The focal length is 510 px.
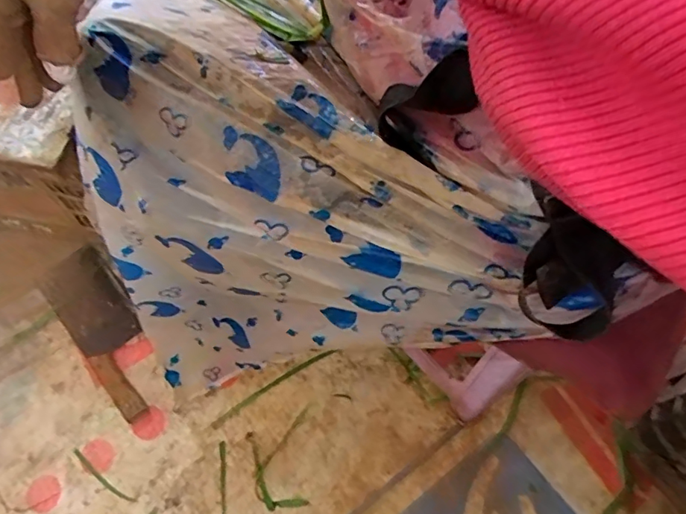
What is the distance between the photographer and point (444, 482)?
2.257 feet

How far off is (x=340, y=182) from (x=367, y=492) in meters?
0.494

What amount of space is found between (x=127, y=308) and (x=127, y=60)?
492mm

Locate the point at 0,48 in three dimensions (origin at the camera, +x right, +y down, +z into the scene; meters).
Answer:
(-0.226, -0.137, 0.339)

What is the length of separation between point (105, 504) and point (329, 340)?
1.262 feet

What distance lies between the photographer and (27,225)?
0.799 metres

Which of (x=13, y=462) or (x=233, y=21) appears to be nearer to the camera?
(x=233, y=21)

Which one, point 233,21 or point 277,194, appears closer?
point 277,194

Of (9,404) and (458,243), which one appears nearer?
(458,243)

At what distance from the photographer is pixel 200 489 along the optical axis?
0.675 metres

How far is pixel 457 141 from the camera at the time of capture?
1.013 ft

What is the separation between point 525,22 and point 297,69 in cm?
20.4

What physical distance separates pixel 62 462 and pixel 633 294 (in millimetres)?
696

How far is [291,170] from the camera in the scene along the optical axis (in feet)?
1.140

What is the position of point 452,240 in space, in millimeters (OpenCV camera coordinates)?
(70, -10, 326)

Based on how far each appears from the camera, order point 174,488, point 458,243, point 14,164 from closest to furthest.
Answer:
1. point 458,243
2. point 14,164
3. point 174,488

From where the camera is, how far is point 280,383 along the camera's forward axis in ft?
2.437

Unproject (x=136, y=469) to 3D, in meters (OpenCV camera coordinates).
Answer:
(-0.272, 0.281, 0.678)

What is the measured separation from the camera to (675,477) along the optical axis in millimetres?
679

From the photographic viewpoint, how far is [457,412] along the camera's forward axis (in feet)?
2.342

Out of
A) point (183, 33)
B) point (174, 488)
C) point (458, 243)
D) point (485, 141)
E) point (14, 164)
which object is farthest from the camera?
point (174, 488)

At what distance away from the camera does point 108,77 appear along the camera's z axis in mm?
402

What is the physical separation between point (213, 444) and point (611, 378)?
514 mm
